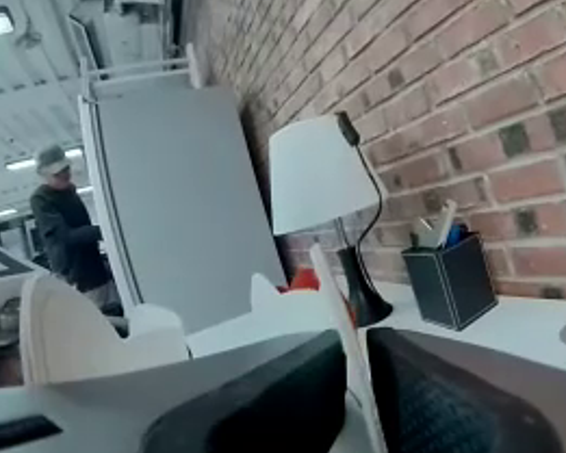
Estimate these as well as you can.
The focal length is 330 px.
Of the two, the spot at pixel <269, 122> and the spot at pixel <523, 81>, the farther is the spot at pixel <269, 122>.
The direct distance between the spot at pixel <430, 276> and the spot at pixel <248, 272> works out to 85 centimetres.
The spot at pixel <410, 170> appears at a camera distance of 57 centimetres.
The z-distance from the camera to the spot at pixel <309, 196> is 52 centimetres.
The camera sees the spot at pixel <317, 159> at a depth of 52 centimetres.
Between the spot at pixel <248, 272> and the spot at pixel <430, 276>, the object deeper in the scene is the spot at pixel <248, 272>.
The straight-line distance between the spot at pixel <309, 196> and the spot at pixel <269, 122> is 71 centimetres.
